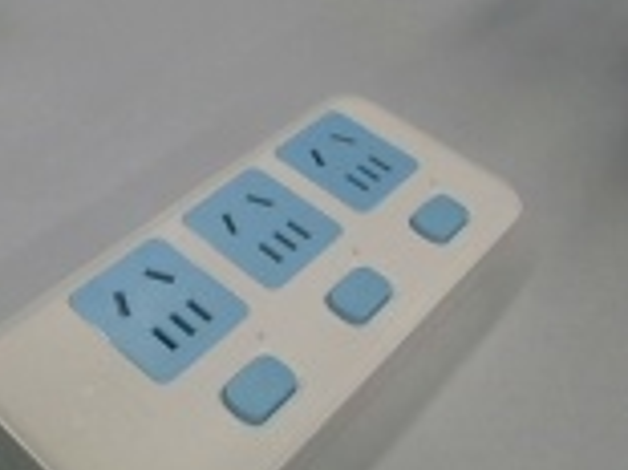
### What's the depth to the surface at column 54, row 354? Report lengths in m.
0.203 m

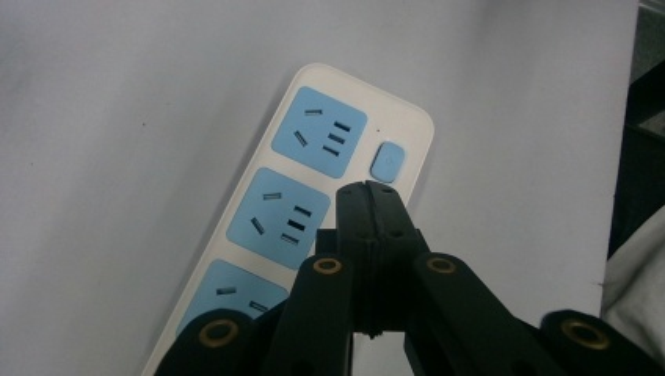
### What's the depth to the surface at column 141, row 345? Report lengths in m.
0.156 m

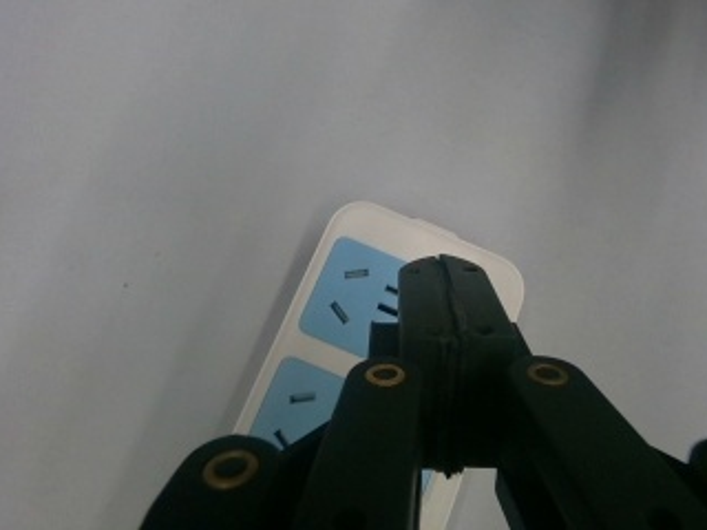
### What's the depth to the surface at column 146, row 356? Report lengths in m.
0.182 m

